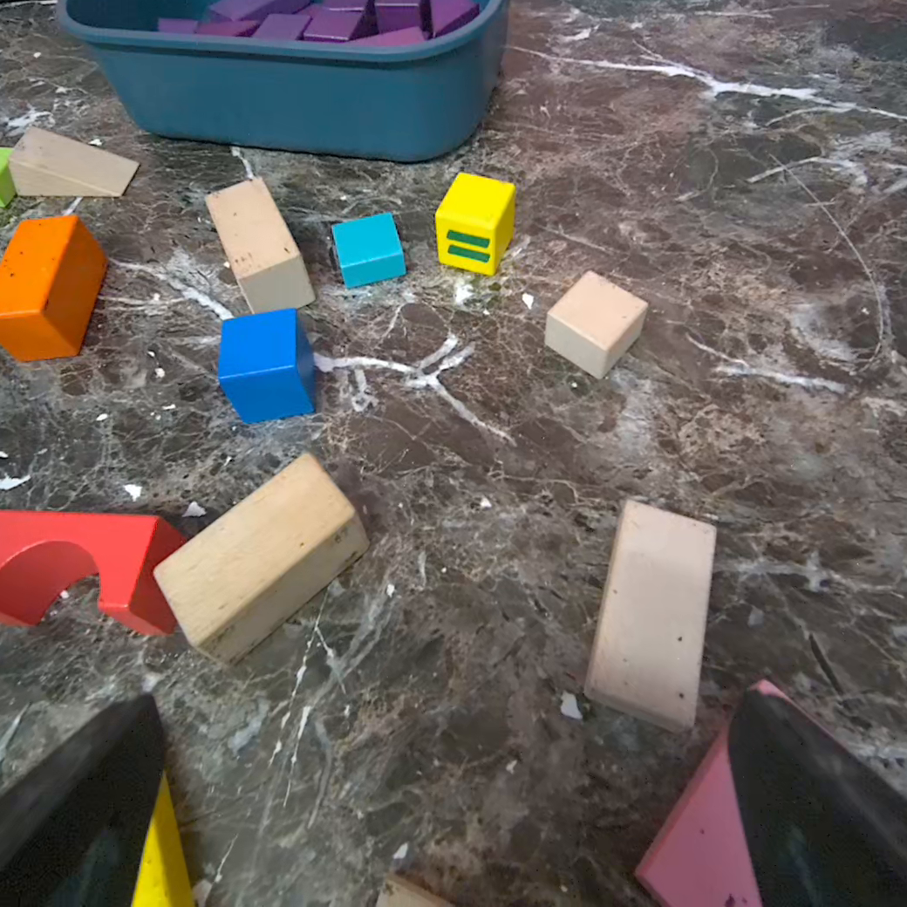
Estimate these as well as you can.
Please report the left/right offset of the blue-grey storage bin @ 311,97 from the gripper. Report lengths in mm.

Relative to the jaws, the side-to-side position of the blue-grey storage bin @ 311,97 is 66 mm left.

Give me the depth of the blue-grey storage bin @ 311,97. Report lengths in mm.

The blue-grey storage bin @ 311,97 has a depth from the camera of 300 mm.

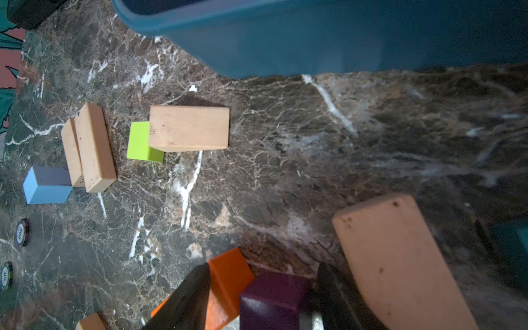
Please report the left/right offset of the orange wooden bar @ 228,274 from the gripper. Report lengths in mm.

Relative to the jaws, the side-to-side position of the orange wooden bar @ 228,274 is 18 mm left.

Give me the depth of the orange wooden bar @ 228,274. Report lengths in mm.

The orange wooden bar @ 228,274 has a depth from the camera of 101 mm.

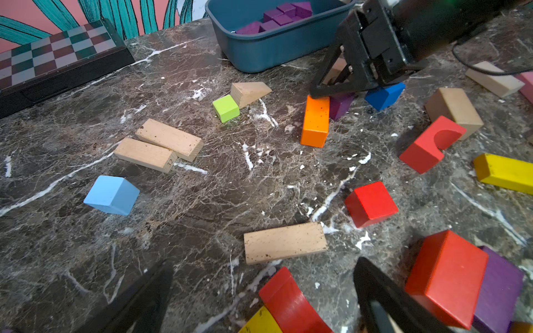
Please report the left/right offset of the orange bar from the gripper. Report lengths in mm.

Relative to the jaws, the side-to-side position of the orange bar is 65 mm right.

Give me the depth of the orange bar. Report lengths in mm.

The orange bar has a depth from the camera of 225 mm.

